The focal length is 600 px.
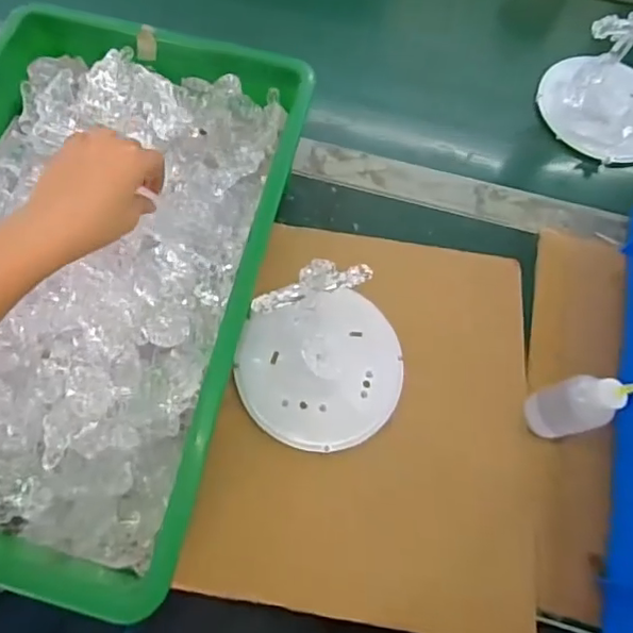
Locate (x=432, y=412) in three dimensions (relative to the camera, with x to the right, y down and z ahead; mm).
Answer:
(88, 70, 502)

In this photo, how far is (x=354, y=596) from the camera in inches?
18.48

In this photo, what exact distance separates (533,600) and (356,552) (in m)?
0.121

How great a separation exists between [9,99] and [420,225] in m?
0.385

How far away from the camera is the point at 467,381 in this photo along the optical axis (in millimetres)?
505

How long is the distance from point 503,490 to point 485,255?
18.6 cm

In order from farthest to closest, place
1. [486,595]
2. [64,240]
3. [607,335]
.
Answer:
[607,335], [486,595], [64,240]

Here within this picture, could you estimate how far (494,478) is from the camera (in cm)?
48.7

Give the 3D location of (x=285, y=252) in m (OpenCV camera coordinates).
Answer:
(-0.029, -0.059, 0.521)

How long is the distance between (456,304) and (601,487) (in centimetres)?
16.5

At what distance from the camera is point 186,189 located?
48.3 cm

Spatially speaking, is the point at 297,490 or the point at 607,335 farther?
the point at 607,335

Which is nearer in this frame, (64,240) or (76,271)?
(64,240)

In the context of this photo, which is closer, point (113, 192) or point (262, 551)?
point (113, 192)

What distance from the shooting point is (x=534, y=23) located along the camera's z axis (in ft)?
2.401

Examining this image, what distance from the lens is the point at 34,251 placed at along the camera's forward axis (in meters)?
0.335

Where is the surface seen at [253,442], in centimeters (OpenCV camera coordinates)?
(-5.1, 9.2, 48.2)

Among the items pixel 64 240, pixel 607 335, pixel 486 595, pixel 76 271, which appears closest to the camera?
pixel 64 240

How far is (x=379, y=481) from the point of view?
49.6 cm

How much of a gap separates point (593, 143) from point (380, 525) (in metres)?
0.432

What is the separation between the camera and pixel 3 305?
1.082 feet

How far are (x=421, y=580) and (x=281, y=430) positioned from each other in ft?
0.467

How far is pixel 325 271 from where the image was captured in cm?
40.9
